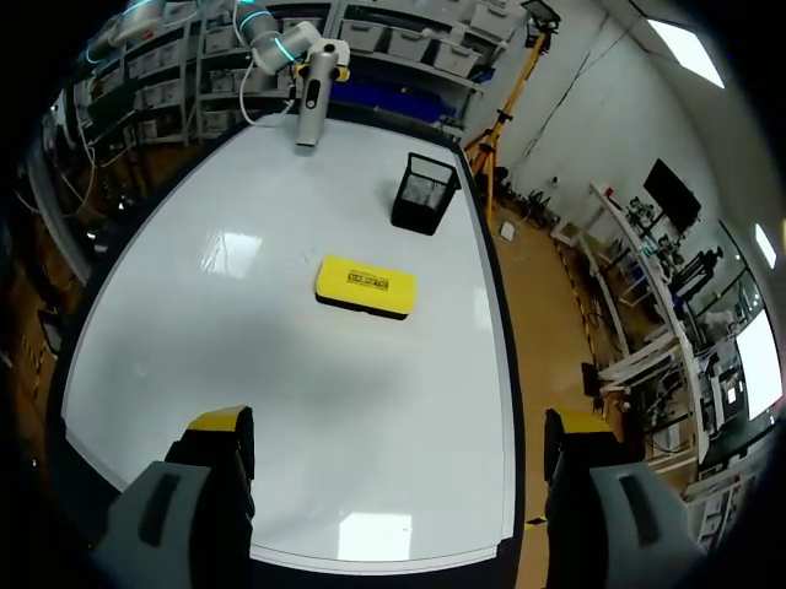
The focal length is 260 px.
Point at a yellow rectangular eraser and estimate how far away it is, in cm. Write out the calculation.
Position in the image: (350, 285)
Edges: (319, 277), (414, 300)
Apparent size = √((414 - 319)² + (300 - 277)²) = 98 px
True size ≈ 10.9 cm
Depth = focal length × true size / apparent size = 260 × 10.9 / 98 = 28.9 cm
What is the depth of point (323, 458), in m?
0.195
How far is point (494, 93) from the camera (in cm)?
159.1
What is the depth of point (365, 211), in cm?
39.1
